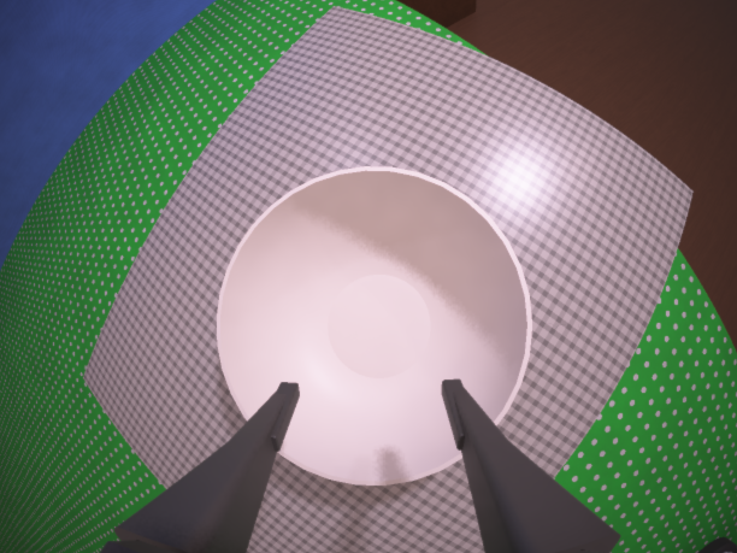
Q: Depth estimate for the bowl near (373, 321), please. Use centimeters. Tell me briefly.
A: Around 25.5 cm.
Q: Which sits closer to the camera, the point at (699, 347) or the point at (502, 49), in this frame? Answer in a sentence.
A: Pretty sure it's the point at (699, 347).
Q: Work out how far the point at (665, 188) is from the camera's viewpoint. Use centimeters. Tell me briefly.
A: Around 22.8 cm.
Q: How much depth separates the point at (86, 72) from the point at (724, 177), in centimeters? Tell me briefly.
A: About 63.1 cm further away.
Q: Distance of the point at (352, 390) from the lens, in centimeters? Tell me briefly.
A: Approximately 24.6 cm.
